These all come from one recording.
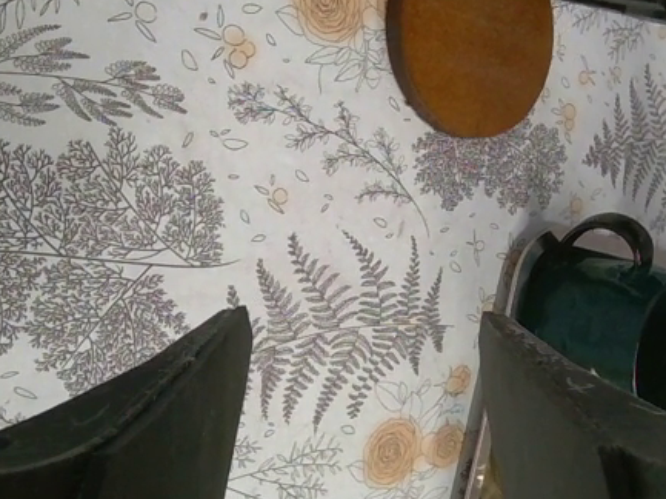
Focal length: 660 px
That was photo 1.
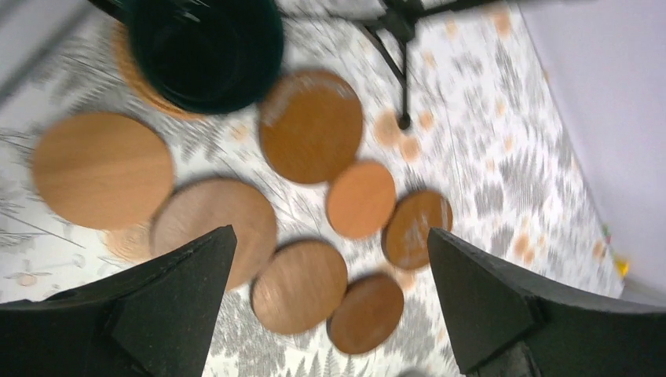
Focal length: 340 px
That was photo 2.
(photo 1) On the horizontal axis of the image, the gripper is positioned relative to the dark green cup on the left.
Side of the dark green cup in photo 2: left.
